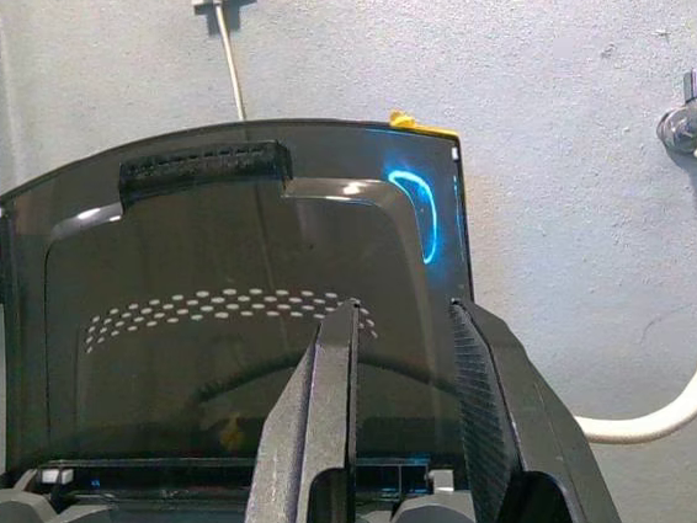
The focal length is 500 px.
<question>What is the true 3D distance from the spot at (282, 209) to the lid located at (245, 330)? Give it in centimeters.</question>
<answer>Roughly 10.8 centimeters.</answer>
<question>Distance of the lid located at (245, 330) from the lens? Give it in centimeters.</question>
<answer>Roughly 42.7 centimeters.</answer>
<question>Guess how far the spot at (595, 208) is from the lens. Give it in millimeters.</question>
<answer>Roughly 533 millimeters.</answer>
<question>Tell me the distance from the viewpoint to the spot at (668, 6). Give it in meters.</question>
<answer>Roughly 0.508 meters.</answer>
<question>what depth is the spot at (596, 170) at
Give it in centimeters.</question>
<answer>Roughly 53.1 centimeters.</answer>
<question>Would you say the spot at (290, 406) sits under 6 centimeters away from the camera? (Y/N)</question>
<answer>N.</answer>
